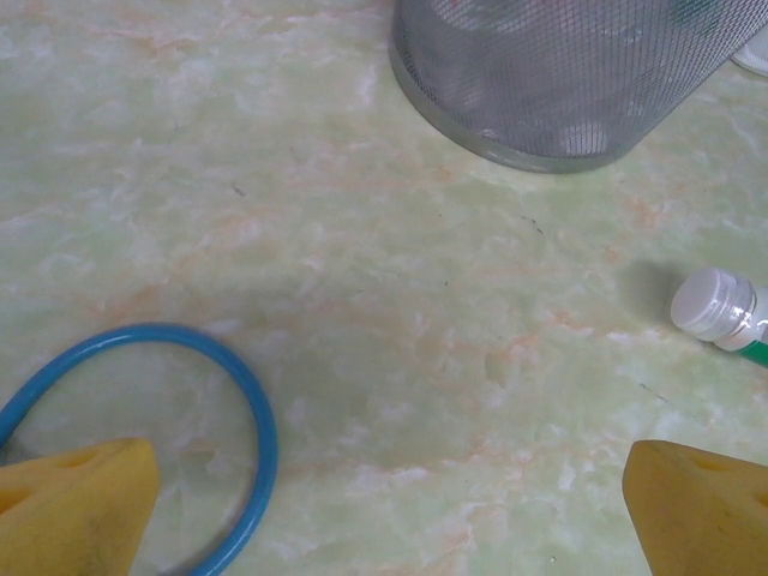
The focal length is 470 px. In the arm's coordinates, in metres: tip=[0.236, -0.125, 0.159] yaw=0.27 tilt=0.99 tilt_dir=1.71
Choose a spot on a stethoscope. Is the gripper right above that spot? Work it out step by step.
Stethoscope: at (268, 435)
Where the gripper would land: (332, 487)
Offset right in the picture ≈ -0.032 m
Offset up in the picture ≈ 0.022 m
Picture right, in the arm's axes = (cos(yaw), sin(yaw)) = (cos(0.27), sin(0.27)) = (0.964, 0.267)
Picture up, in the arm's axes = (-sin(yaw), cos(yaw)) = (-0.267, 0.964)
Move = offset right × picture right + offset up × picture up = -0.032 × (0.964, 0.267) + 0.022 × (-0.267, 0.964) = (-0.037, 0.013) m
New position = tip + move = (0.236, -0.125) + (-0.037, 0.013) = (0.199, -0.112) m
Length of the move = √((-0.037)² + 0.013²) = 0.039 m
Lined up (within 0.02 m)? 0.039 ≥ 0.02, so no
